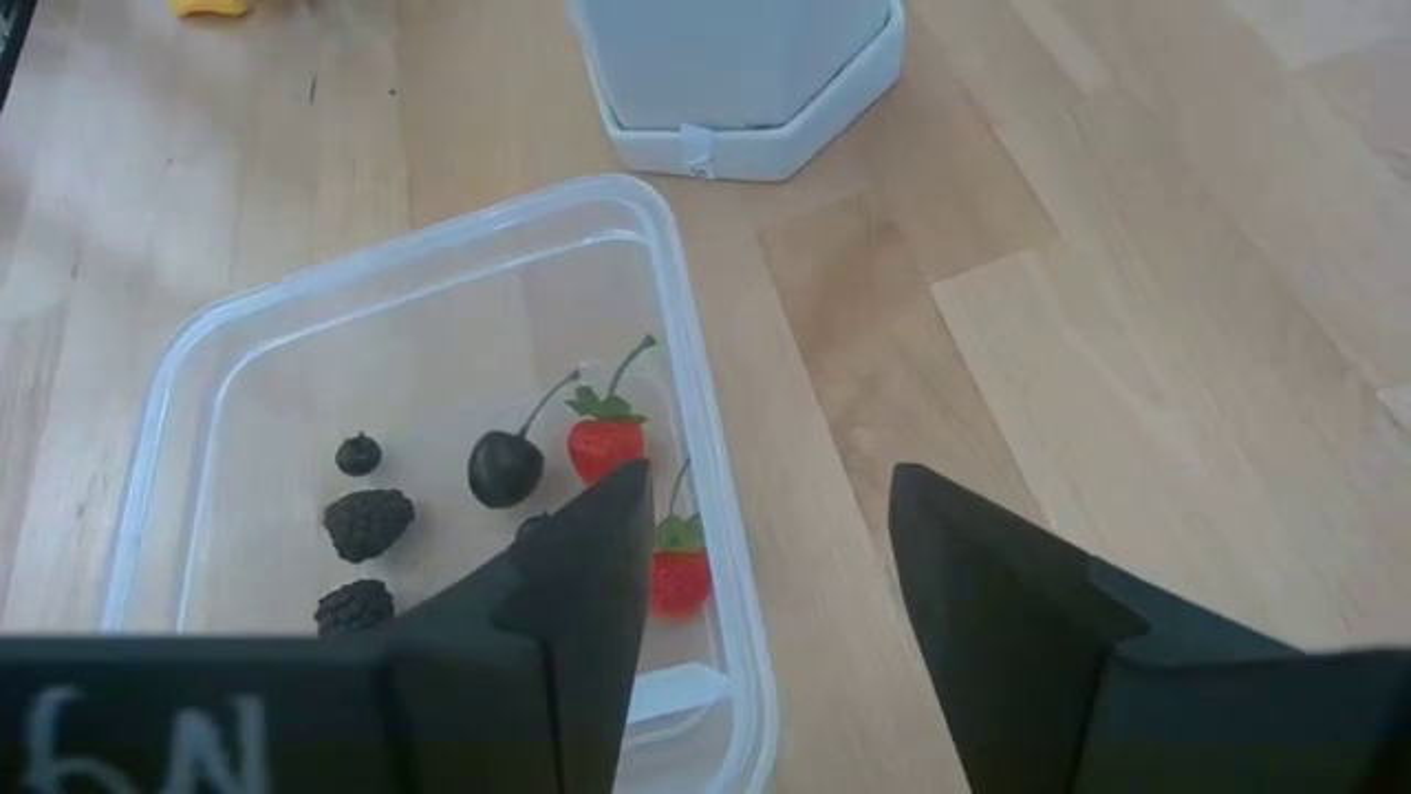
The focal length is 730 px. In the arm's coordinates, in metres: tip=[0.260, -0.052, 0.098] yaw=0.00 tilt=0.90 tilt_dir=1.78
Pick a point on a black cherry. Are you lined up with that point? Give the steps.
Black cherry: pixel (505, 466)
Where the gripper would land, going straight down: (840, 648)
Error right in the image ≈ -0.095 m
Error up in the image ≈ 0.053 m
Image right, in the arm's axes = (cos(yaw), sin(yaw)) = (cos(0.00), sin(0.00)) = (1.000, 0.000)
Image up, in the arm's axes = (-sin(yaw), cos(yaw)) = (0.000, 1.000)
Move = error right × image right + error up × image up = -0.095 × (1.000, 0.000) + 0.053 × (0.000, 1.000) = (-0.095, 0.053) m
Target = tip + move = (0.260, -0.052) + (-0.095, 0.053) = (0.165, 0.001) m
Length of the move = √((-0.095)² + 0.053²) = 0.109 m
Lined up (within 0.02 m)? 0.109 ≥ 0.02, so no
